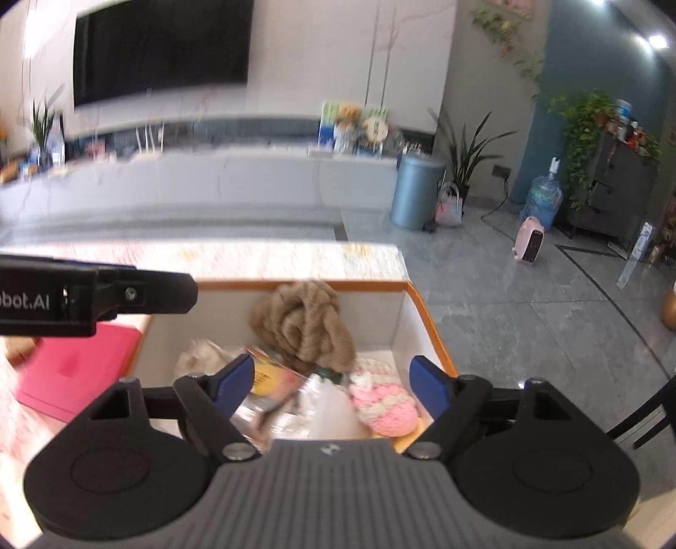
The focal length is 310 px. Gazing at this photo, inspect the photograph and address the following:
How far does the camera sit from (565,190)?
189.6cm

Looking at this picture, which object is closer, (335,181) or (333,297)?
(333,297)

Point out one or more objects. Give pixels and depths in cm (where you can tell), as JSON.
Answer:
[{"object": "pink-and-white knitted toy", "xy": [382, 405], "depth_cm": 28.6}, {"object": "orange-rimmed white box", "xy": [423, 315]}, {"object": "brown teddy bear", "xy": [303, 324], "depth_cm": 30.9}]

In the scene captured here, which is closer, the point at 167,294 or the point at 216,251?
the point at 167,294

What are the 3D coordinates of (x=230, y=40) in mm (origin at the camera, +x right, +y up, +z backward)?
(-550, 1311, -1244)

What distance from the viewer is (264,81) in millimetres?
1503

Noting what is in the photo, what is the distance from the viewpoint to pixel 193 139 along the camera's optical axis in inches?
65.31

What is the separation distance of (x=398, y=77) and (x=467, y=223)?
1.005 metres

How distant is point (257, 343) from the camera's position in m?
0.371

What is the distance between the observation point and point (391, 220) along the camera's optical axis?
1734 mm

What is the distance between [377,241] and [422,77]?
1.077 meters

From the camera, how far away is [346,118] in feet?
5.306

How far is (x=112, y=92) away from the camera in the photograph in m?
1.274

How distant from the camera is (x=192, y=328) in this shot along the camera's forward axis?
34.8 centimetres

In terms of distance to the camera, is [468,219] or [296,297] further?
[468,219]

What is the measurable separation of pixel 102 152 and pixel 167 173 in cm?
67.1

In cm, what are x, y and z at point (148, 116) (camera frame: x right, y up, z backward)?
(-113.9, 104.3, -150.0)

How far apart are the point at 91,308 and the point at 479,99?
2.217 meters
